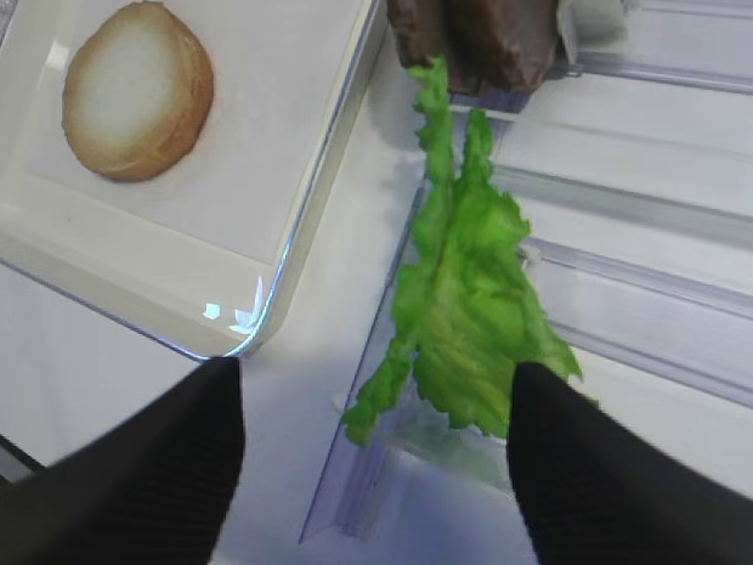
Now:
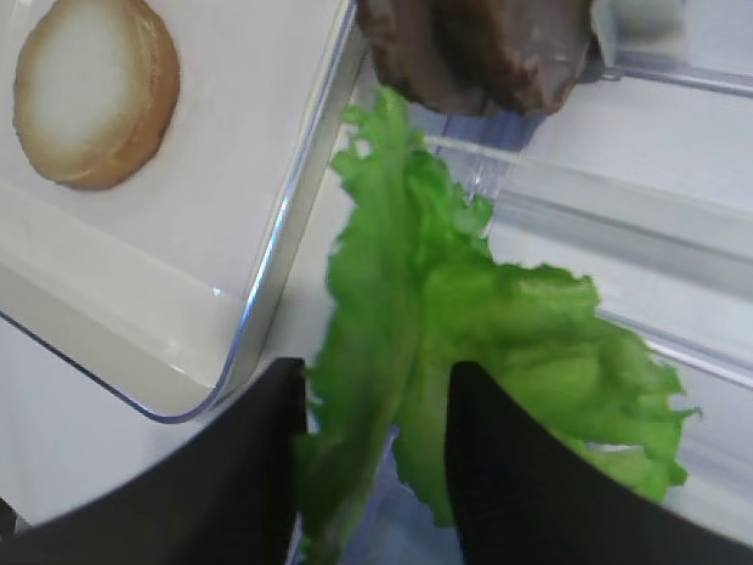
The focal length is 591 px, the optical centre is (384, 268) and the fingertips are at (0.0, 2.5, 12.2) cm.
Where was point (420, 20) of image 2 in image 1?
[434, 15]
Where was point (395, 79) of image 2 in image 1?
[415, 59]
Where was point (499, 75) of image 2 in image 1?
[493, 54]
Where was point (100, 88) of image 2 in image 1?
[145, 92]
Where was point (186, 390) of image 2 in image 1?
[221, 341]
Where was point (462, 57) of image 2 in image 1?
[463, 46]
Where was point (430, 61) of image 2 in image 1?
[440, 47]
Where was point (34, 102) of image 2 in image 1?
[82, 107]
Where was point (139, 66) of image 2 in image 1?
[181, 73]
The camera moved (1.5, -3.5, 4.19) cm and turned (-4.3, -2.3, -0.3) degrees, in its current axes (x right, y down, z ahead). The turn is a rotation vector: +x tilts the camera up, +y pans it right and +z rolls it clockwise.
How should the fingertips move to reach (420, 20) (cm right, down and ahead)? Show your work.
In image 1: (434, 15)
Lens distortion: small
With the camera's turn undone = (434, 15) rotated by (4.3, 2.3, 0.3) degrees = (462, -40)
Parallax in y = -40 − 20 = -60 px
Pixels from centre = -40 − 268 = -308 px
Depth = (focal length × move down − pixels from centre × move ahead) / parallax = (591 × (-3.5) − (-308) × 4.19) / (-60) = (-2068.5 − (-1290.52)) / (-60) = -777.98 / (-60) = 13.0 cm
Right of the camera = (x − centre x) × depth / focal length = (420 − 384) × 13.0 / 591 = 0.8 cm
Down from the camera = (y − centre y) × depth / focal length = (20 − 268) × 13.0 / 591 = -5.5 cm
From the fingertips = (right, down, depth) − fingertips = (0.8, -5.5, 13.0) − (0.0, 2.5, 12.2) = (0.8, -8.0, 0.8) cm
Between the fingers? no
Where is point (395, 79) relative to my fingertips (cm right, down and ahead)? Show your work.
In image 1: (415, 59)
Lens distortion: small
With the camera's turn undone = (415, 59) rotated by (4.3, 2.3, 0.3) degrees = (441, 7)
Parallax in y = 7 − 79 = -72 px
Pixels from centre = 7 − 268 = -261 px
Depth = (focal length × move down − pixels from centre × move ahead) / parallax = (591 × (-3.5) − (-261) × 4.19) / (-72) = (-2068.5 − (-1093.59)) / (-72) = -974.91 / (-72) = 13.5 cm
Right of the camera = (x − centre x) × depth / focal length = (395 − 384) × 13.5 / 591 = 0.3 cm
Down from the camera = (y − centre y) × depth / focal length = (79 − 268) × 13.5 / 591 = -4.3 cm
From the fingertips = (right, down, depth) − fingertips = (0.3, -4.3, 13.5) − (0.0, 2.5, 12.2) = (0.3, -6.8, 1.3) cm
Between the fingers? no
